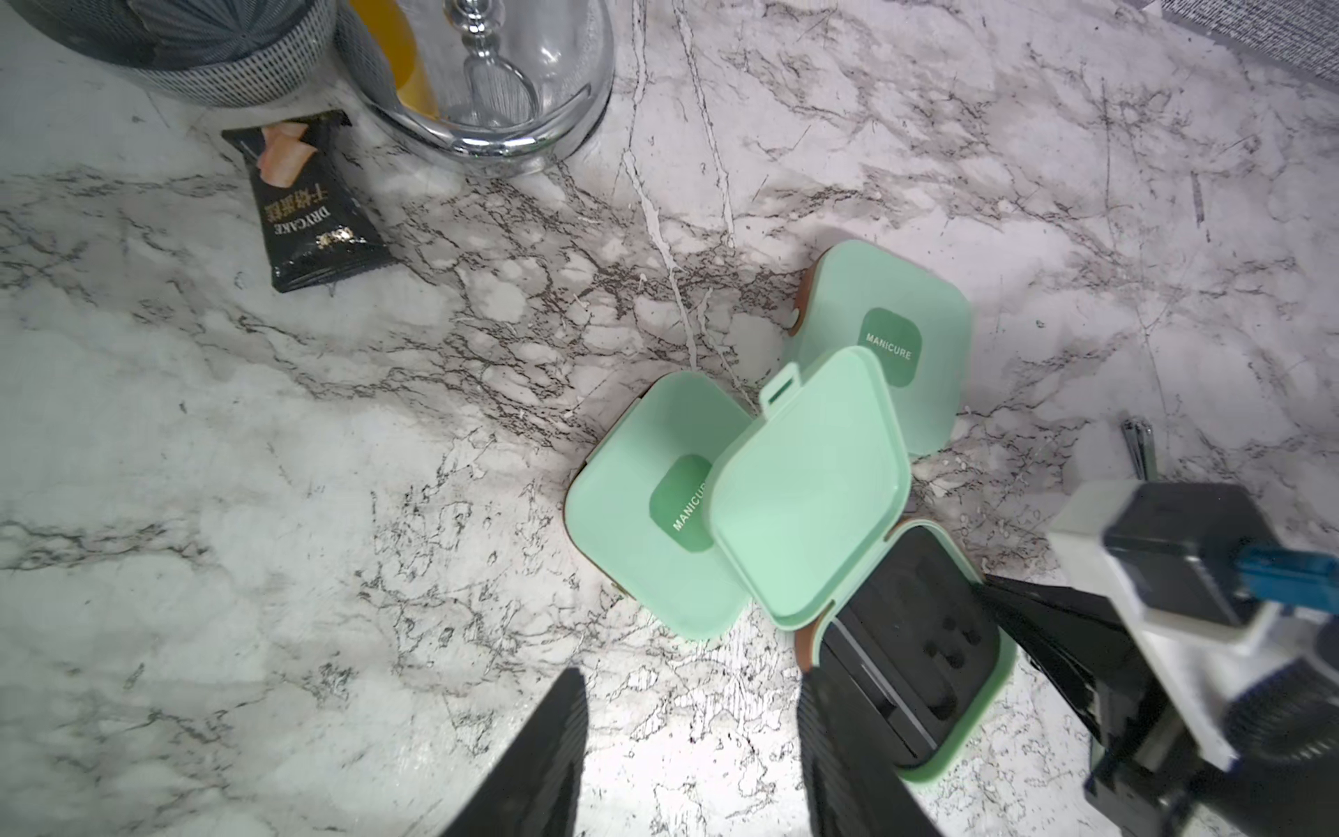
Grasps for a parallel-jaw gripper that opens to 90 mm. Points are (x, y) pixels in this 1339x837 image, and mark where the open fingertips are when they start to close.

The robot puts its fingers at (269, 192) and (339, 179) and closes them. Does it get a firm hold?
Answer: No

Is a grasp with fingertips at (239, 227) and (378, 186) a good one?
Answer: Yes

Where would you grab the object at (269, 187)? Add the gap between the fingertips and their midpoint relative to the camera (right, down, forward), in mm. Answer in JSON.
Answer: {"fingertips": [[241, 218], [382, 188]], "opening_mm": 63, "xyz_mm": [-182, -103, 231]}

